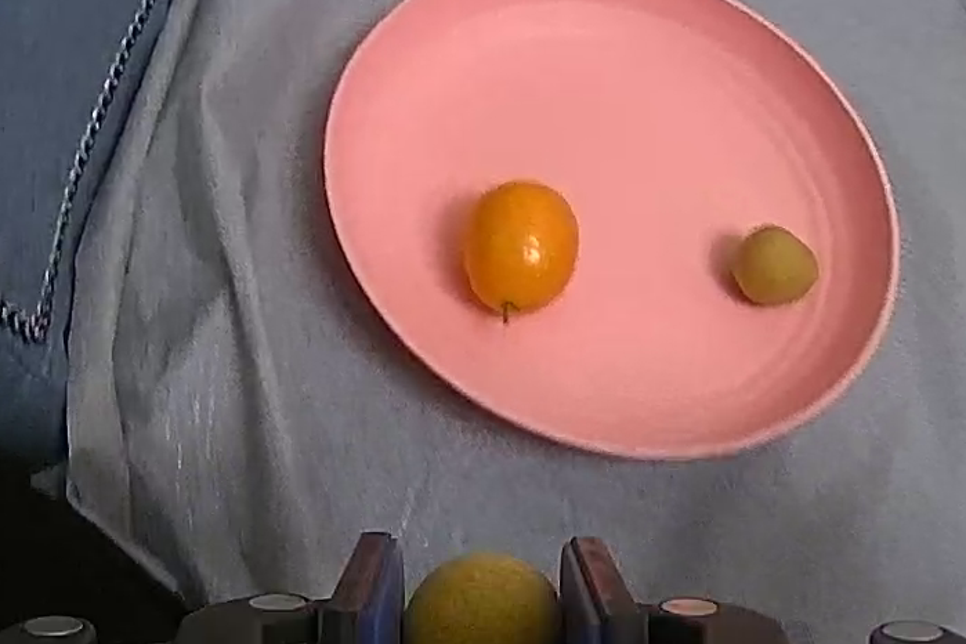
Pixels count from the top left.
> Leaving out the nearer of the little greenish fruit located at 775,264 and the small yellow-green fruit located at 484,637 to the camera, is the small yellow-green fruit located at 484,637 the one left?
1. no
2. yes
1
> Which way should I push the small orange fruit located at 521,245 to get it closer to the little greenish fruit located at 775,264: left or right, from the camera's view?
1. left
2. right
2
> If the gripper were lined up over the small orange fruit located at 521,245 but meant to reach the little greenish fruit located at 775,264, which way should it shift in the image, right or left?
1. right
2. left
1
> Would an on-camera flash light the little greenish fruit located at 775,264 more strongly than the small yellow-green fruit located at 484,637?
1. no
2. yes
1
